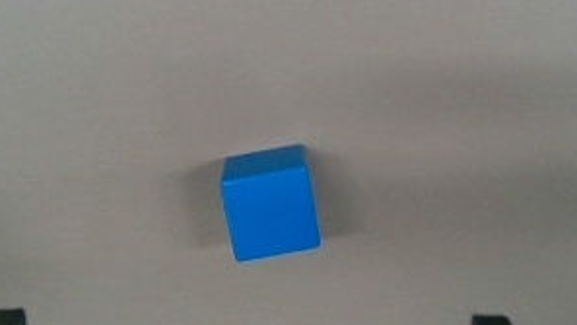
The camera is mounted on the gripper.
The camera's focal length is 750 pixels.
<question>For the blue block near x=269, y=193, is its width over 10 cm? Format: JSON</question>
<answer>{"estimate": false}</answer>
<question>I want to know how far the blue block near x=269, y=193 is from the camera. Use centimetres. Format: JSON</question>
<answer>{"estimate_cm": 42.4}</answer>
